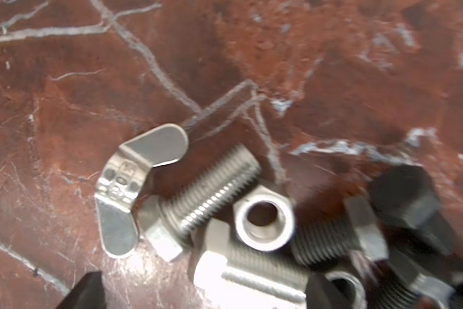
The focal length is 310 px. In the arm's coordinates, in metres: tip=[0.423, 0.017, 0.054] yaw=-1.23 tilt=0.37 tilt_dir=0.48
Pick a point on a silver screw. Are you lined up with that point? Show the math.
Silver screw: pixel (213, 196)
Going straight down, the gripper lands at: (208, 257)
Gap right in the picture: about 0.001 m
Gap up in the picture: about 0.019 m
Picture right, in the arm's axes = (cos(yaw), sin(yaw)) = (cos(-1.23), sin(-1.23)) = (0.334, -0.942)
Picture up, in the arm's axes = (-sin(yaw), cos(yaw)) = (0.942, 0.334)
Move = gap right * picture right + gap up * picture up = 0.001 * (0.334, -0.942) + 0.019 * (0.942, 0.334) = (0.018, 0.005) m
New position = tip + move = (0.423, 0.017) + (0.018, 0.005) = (0.441, 0.022) m
Length of the move = sqrt(0.018^2 + 0.005^2) = 0.019 m
Lined up (within 0.02 m)? 0.019 < 0.02, so yes
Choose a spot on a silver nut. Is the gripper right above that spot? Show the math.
Silver nut: pixel (264, 222)
Going straight down, the gripper lands at: (208, 257)
Gap right in the picture: about 0.023 m
Gap up in the picture: about 0.006 m
Picture right, in the arm's axes = (cos(yaw), sin(yaw)) = (cos(-1.23), sin(-1.23)) = (0.334, -0.942)
Picture up, in the arm's axes = (-sin(yaw), cos(yaw)) = (0.942, 0.334)
Move = gap right * picture right + gap up * picture up = 0.023 * (0.334, -0.942) + 0.006 * (0.942, 0.334) = (0.013, -0.020) m
New position = tip + move = (0.423, 0.017) + (0.013, -0.020) = (0.436, -0.003) m
Length of the move = sqrt(0.013^2 + (-0.020)^2) = 0.024 m
Lined up (within 0.02 m)? 0.024 >= 0.02, so no
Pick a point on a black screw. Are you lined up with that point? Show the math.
Black screw: pixel (407, 205)
Going straight down, the gripper lands at: (208, 257)
Gap right in the picture: about 0.072 m
Gap up in the picture: about 0.019 m
Picture right, in the arm's axes = (cos(yaw), sin(yaw)) = (cos(-1.23), sin(-1.23)) = (0.334, -0.942)
Picture up, in the arm's axes = (-sin(yaw), cos(yaw)) = (0.942, 0.334)
Move = gap right * picture right + gap up * picture up = 0.072 * (0.334, -0.942) + 0.019 * (0.942, 0.334) = (0.042, -0.061) m
New position = tip + move = (0.423, 0.017) + (0.042, -0.061) = (0.465, -0.044) m
Length of the move = sqrt(0.042^2 + (-0.061)^2) = 0.074 m
Lined up (within 0.02 m)? 0.074 >= 0.02, so no
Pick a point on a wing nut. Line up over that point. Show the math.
Wing nut: pixel (123, 185)
Going straight down, the gripper lands at: (208, 257)
Gap right in the picture: about -0.035 m
Gap up in the picture: about 0.022 m
Picture right, in the arm's axes = (cos(yaw), sin(yaw)) = (cos(-1.23), sin(-1.23)) = (0.334, -0.942)
Picture up, in the arm's axes = (-sin(yaw), cos(yaw)) = (0.942, 0.334)
Move = gap right * picture right + gap up * picture up = -0.035 * (0.334, -0.942) + 0.022 * (0.942, 0.334) = (0.009, 0.040) m
New position = tip + move = (0.423, 0.017) + (0.009, 0.040) = (0.432, 0.057) m
Length of the move = sqrt(0.009^2 + 0.040^2) = 0.041 m
Lined up to begin with (within 0.02 m)? 0.041 >= 0.02, so no
